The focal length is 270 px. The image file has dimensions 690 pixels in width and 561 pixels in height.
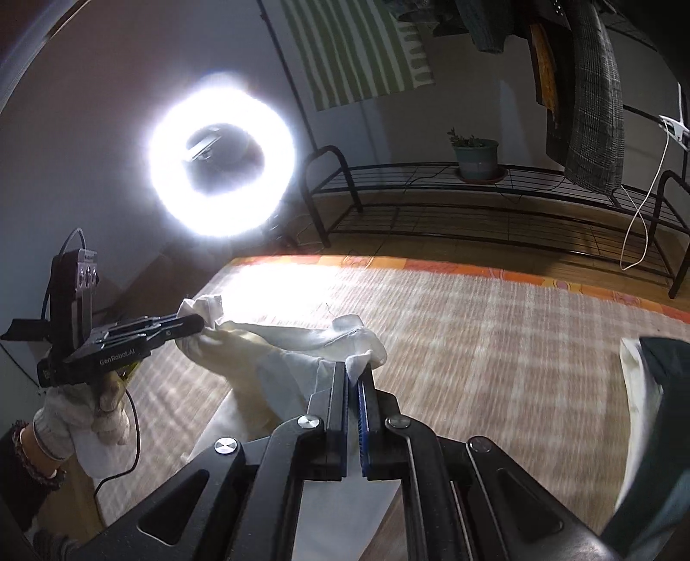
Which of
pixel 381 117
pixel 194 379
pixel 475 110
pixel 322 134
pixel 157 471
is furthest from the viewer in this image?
pixel 322 134

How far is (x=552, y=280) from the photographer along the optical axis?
0.871ft

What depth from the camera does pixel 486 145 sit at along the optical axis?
63.8 cm

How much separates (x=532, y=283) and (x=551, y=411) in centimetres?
16.6

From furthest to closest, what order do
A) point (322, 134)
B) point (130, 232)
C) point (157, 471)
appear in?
point (130, 232)
point (322, 134)
point (157, 471)

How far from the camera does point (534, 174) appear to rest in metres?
0.74

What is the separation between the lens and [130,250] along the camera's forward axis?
176.1 cm

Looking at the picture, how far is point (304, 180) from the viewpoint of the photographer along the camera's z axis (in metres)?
0.93

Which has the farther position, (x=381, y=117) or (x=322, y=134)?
(x=322, y=134)

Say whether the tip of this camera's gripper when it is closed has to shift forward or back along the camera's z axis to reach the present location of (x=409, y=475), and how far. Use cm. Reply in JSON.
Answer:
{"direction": "back", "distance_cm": 7.3}

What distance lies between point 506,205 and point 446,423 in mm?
1062

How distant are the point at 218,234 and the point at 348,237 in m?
0.67

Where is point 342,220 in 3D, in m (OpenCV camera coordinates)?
(-0.025, -0.365, 1.198)

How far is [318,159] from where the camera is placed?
3.532 ft

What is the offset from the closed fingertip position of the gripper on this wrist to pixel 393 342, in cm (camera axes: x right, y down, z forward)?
(4.7, 1.0, 15.2)

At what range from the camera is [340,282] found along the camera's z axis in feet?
1.26

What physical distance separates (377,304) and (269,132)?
0.34m

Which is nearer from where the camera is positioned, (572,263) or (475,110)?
(572,263)

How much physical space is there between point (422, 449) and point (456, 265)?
313 mm

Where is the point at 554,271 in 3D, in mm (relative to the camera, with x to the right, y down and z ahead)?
(656, -89, 655)

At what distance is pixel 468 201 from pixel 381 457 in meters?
1.18

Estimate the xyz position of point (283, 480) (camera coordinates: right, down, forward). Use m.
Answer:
(-0.015, 0.043, 0.051)

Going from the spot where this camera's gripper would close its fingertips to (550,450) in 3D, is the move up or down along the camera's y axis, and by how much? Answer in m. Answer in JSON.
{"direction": "down", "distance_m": 0.089}

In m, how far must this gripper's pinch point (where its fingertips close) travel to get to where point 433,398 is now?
0.13

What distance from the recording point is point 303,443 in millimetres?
69

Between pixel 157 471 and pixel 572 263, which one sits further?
pixel 572 263

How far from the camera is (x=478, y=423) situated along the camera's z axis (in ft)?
0.62
